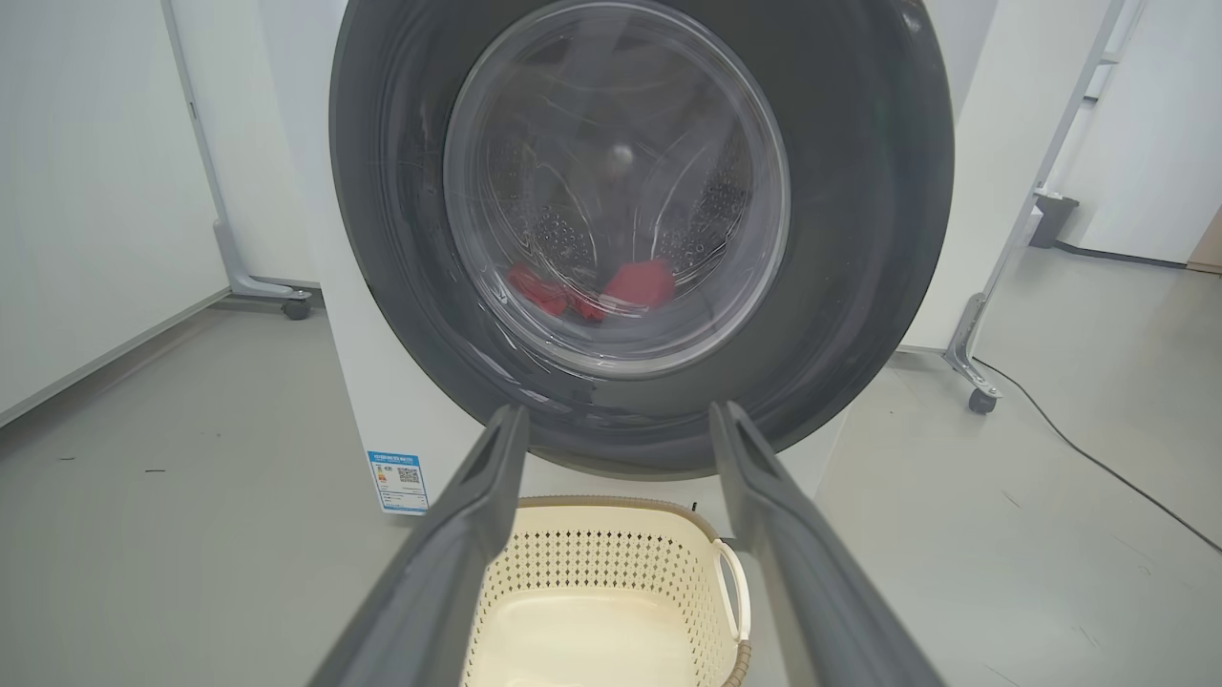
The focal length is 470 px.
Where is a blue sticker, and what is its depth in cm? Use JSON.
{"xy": [396, 468], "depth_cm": 56.3}
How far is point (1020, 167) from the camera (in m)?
0.89
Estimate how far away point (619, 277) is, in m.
0.52
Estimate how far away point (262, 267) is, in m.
1.08
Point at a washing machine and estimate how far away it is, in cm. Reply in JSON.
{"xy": [625, 182], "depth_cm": 46.2}
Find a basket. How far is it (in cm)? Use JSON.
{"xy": [604, 612], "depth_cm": 53.5}
